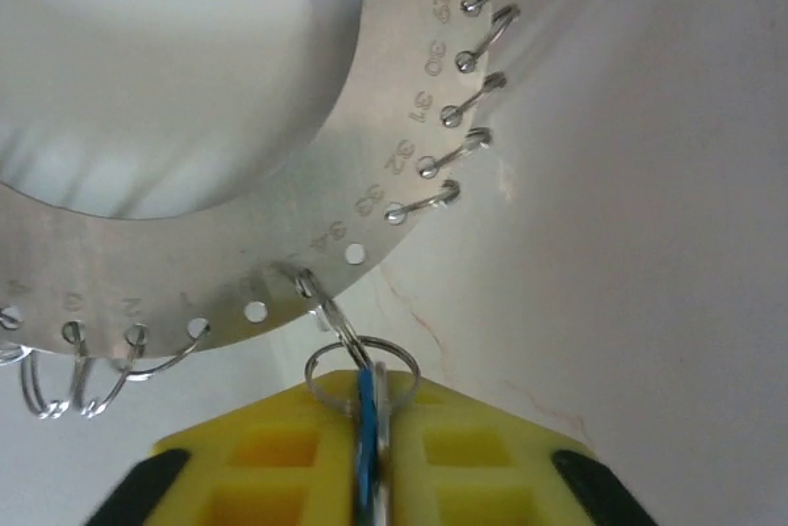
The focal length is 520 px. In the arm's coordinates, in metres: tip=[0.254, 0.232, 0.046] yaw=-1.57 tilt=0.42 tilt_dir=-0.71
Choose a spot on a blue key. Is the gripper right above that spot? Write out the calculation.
Blue key: at (367, 428)
Spot straight below the gripper: (336, 332)
Offset right in the image: about -0.008 m, ignoring height (the point only appears right of the landing spot because of the viewpoint)
Offset up in the image: about 0.008 m, ignoring height (the point only appears below the landing spot because of the viewpoint)
Image right, in the arm's axes = (cos(yaw), sin(yaw)) = (cos(-1.57), sin(-1.57)) = (0.001, -1.000)
Image up, in the arm's axes = (-sin(yaw), cos(yaw)) = (1.000, 0.001)
Move = offset right * image right + offset up * image up = -0.008 * (0.001, -1.000) + 0.008 * (1.000, 0.001) = (0.008, 0.008) m
Goal = tip + move = (0.254, 0.232) + (0.008, 0.008) = (0.262, 0.240) m
Distance to move = sqrt(0.008^2 + 0.008^2) = 0.011 m
Lined up (within 0.02 m)? 0.011 < 0.02, so yes
